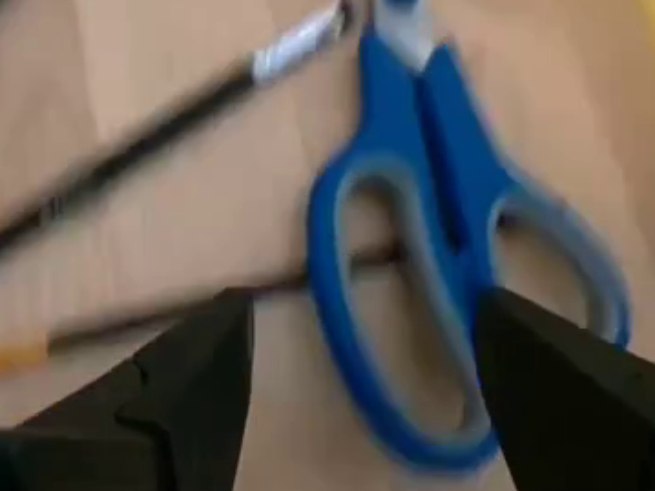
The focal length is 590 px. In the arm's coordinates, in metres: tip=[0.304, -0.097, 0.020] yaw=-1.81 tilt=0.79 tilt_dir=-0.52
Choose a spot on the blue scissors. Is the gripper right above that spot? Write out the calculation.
Blue scissors: at (447, 278)
Spot straight below the gripper: (330, 321)
Offset right in the image ≈ 0.027 m
Offset up in the image ≈ 0.011 m
Image right, in the arm's axes = (cos(yaw), sin(yaw)) = (cos(-1.81), sin(-1.81)) = (-0.237, -0.972)
Image up, in the arm's axes = (-sin(yaw), cos(yaw)) = (0.972, -0.237)
Move = offset right × image right + offset up × image up = 0.027 × (-0.237, -0.972) + 0.011 × (0.972, -0.237) = (0.004, -0.029) m
New position = tip + move = (0.304, -0.097) + (0.004, -0.029) = (0.308, -0.126) m
Length of the move = √(0.004² + (-0.029)²) = 0.029 m
Lined up (within 0.02 m)? 0.029 ≥ 0.02, so no
